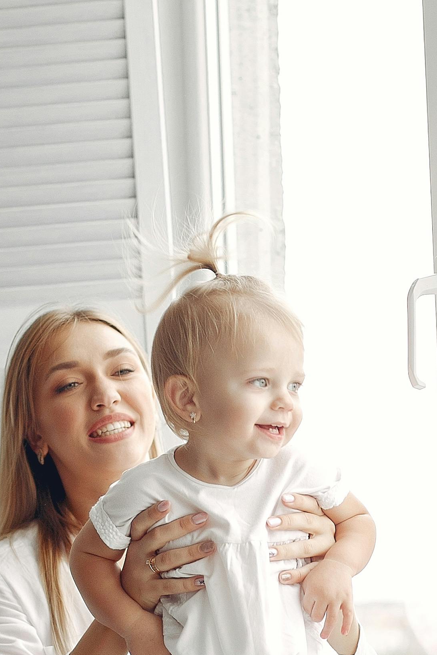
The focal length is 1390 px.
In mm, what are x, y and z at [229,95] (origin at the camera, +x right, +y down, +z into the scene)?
(20, -379, 2369)

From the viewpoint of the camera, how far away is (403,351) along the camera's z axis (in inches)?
71.8

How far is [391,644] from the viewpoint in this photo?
1818 mm

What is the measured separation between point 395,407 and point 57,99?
0.82 meters

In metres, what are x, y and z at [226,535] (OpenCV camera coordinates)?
(0.01, 0.21, 1.41)

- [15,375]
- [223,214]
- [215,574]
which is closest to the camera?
[215,574]

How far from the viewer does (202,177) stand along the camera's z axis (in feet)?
7.71

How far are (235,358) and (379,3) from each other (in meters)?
0.75

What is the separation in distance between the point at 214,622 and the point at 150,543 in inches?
4.3

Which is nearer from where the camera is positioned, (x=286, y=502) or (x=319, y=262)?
(x=286, y=502)

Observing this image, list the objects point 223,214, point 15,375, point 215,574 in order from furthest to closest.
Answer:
point 223,214
point 15,375
point 215,574

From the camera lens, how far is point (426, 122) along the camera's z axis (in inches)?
69.8

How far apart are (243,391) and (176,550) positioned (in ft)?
0.59

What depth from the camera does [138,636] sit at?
141 cm

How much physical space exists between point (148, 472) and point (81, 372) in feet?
1.26

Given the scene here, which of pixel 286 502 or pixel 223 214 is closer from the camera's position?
pixel 286 502

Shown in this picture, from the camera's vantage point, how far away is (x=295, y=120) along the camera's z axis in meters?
2.15

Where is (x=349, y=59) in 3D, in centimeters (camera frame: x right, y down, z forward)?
(19, -37, 201)

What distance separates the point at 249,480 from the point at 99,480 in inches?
16.1

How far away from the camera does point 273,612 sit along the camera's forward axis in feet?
4.54

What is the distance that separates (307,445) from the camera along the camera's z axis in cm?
150

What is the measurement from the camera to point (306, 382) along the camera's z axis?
2.03 meters
